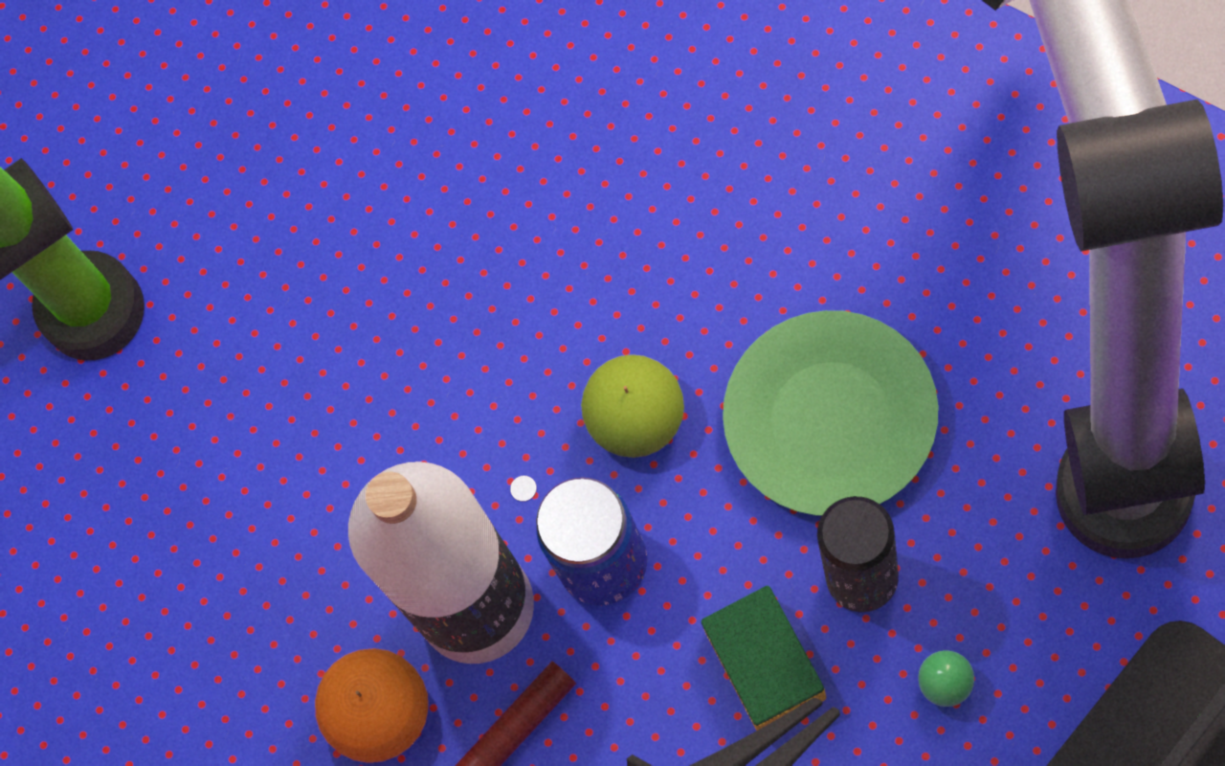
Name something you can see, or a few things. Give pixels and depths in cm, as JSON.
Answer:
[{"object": "bottle", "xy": [441, 562], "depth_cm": 168.2}, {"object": "coin", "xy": [523, 488], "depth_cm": 194.7}]

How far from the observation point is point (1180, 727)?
1823mm

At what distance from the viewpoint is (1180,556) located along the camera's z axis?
1870mm

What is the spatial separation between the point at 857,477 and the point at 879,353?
9.6 centimetres

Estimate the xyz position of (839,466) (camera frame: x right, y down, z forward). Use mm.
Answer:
(169, 62, 1919)

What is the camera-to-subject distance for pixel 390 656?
1864 millimetres

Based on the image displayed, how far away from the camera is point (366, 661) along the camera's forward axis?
1853mm

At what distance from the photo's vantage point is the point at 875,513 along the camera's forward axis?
5.811 feet

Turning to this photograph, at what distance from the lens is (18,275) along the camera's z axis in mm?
1896

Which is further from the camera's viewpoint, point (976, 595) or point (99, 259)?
point (99, 259)

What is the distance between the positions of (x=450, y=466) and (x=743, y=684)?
0.289 m

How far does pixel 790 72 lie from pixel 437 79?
28.2cm

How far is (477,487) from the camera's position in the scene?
1954 millimetres

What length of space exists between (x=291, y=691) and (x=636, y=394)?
34.1 centimetres

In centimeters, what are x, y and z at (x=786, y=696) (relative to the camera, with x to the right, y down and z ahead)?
(12.3, 22.3, 183.7)

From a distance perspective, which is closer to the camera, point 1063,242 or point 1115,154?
point 1115,154

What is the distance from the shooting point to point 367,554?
168.8cm
